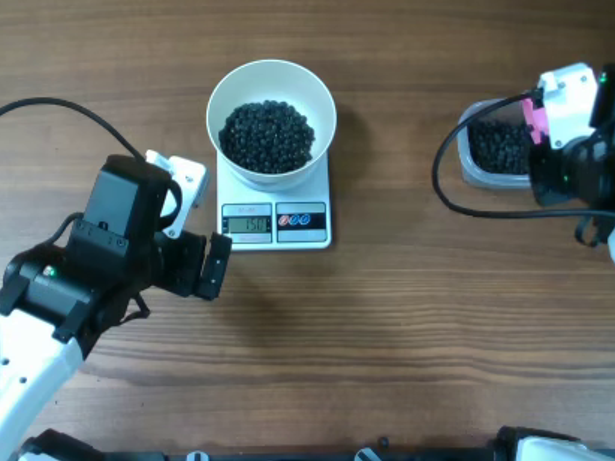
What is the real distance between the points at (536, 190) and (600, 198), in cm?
17.4
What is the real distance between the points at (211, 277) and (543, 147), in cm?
36.5
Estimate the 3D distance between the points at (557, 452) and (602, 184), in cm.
24.7
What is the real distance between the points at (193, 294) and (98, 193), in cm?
18.3
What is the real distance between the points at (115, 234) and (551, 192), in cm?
45.1
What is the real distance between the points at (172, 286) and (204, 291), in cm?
3.3
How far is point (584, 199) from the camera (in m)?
0.562
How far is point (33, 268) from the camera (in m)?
0.509
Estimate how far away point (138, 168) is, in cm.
56.7
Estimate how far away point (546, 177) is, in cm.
70.7
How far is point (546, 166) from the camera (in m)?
0.704
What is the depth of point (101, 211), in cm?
54.7
